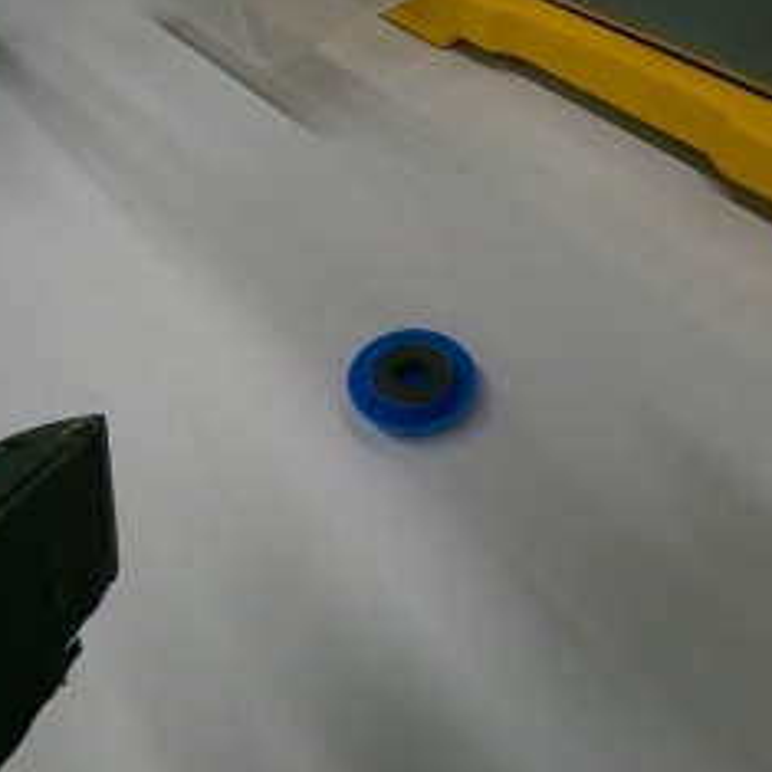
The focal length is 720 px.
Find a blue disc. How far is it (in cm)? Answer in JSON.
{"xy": [412, 376], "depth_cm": 16.6}
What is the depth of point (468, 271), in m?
0.191
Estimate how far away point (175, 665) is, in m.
0.134
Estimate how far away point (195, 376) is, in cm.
17.6
